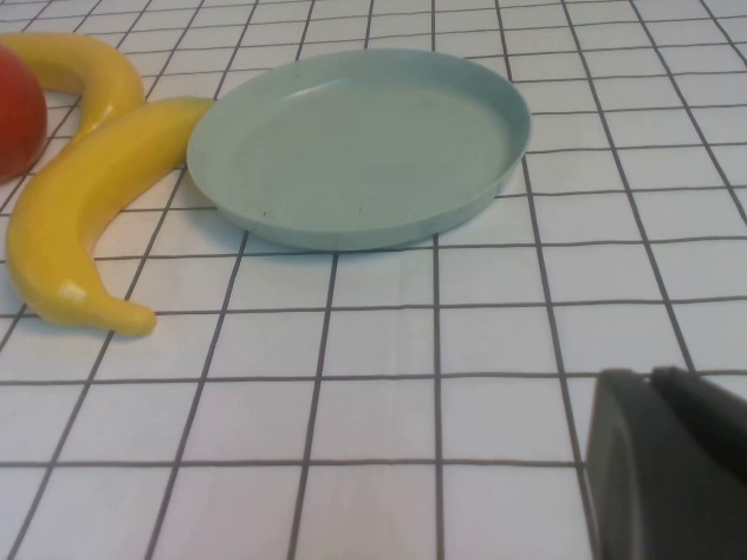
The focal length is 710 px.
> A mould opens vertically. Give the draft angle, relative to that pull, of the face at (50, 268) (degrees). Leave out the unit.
74
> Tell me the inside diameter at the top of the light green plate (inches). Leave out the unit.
7
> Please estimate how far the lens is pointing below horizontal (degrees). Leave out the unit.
42
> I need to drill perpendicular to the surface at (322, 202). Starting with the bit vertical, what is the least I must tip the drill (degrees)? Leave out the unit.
0
